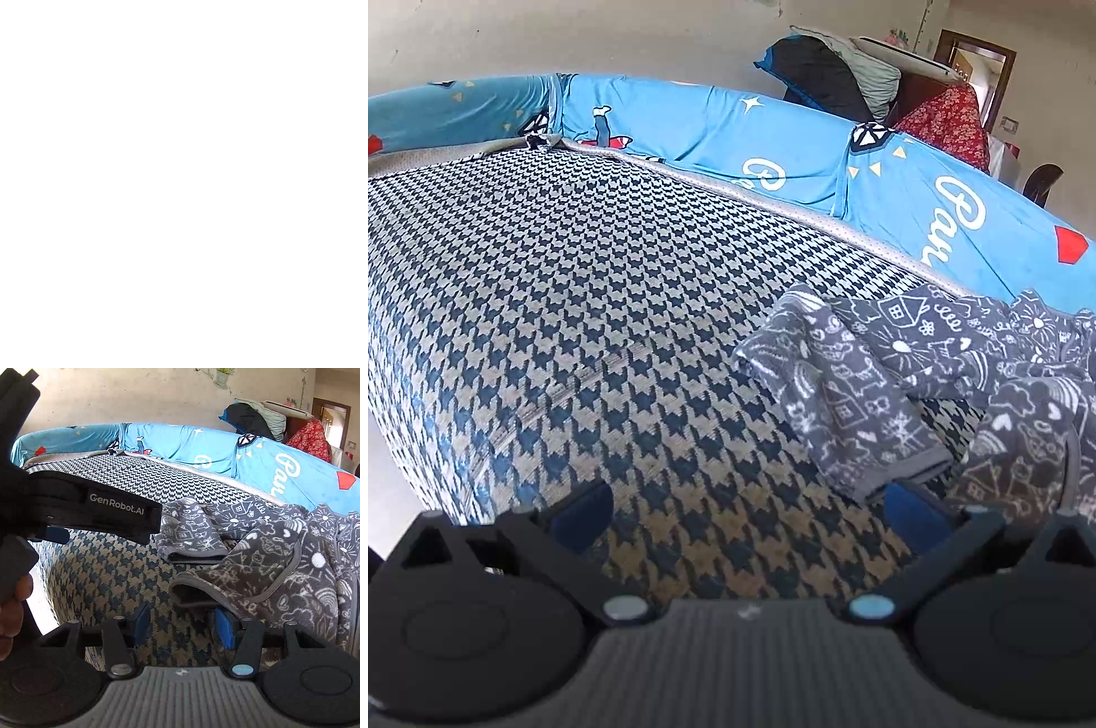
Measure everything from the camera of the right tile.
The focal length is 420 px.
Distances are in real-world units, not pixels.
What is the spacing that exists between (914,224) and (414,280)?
595 millimetres

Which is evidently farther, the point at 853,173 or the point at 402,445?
the point at 853,173

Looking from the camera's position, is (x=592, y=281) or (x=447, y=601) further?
(x=592, y=281)

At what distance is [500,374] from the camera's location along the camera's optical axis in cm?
23.3

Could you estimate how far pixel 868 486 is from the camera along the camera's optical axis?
19.6 centimetres

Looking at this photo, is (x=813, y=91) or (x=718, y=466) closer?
(x=718, y=466)

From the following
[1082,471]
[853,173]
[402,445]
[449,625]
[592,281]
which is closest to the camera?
[449,625]

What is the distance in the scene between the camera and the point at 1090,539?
62 mm

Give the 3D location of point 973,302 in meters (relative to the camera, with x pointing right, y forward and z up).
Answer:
(0.261, 0.396, 0.070)

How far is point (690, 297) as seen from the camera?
355 millimetres

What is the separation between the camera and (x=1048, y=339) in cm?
39.1

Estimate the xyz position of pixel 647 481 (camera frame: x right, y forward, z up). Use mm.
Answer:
(-42, 196, -57)

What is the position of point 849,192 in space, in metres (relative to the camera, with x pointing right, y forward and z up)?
(0.165, 0.546, 0.248)

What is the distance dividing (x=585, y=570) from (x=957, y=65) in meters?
5.09

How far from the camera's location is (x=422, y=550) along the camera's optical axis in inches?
2.66

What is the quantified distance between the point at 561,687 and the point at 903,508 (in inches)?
4.04

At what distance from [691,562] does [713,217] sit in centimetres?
43.6

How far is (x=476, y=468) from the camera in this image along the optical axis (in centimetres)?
19.2

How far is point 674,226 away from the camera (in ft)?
1.54

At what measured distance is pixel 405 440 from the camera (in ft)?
0.76

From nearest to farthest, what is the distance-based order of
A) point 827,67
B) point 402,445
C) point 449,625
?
point 449,625
point 402,445
point 827,67

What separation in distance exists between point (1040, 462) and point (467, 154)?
91.9 cm

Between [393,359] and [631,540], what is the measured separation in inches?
9.54
